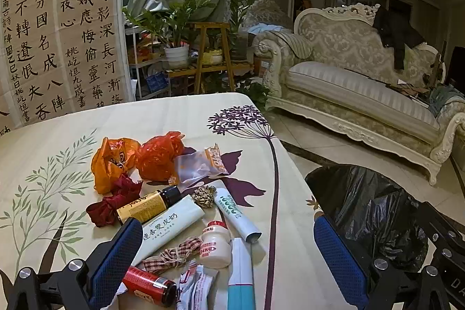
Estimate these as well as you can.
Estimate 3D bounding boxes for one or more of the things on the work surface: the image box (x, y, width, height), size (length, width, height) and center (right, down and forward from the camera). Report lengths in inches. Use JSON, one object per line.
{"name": "small white plastic bottle", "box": [199, 221, 32, 48], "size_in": [1.6, 1.0, 0.9], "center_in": [-0.6, 3.1, 6.8]}
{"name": "dark red cloth", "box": [86, 173, 56, 55], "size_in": [2.5, 1.3, 1.2], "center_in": [-4.9, 2.0, 7.8]}
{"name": "teal and white tube", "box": [214, 187, 48, 56], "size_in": [2.9, 0.7, 0.8], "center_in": [0.0, 2.2, 8.0]}

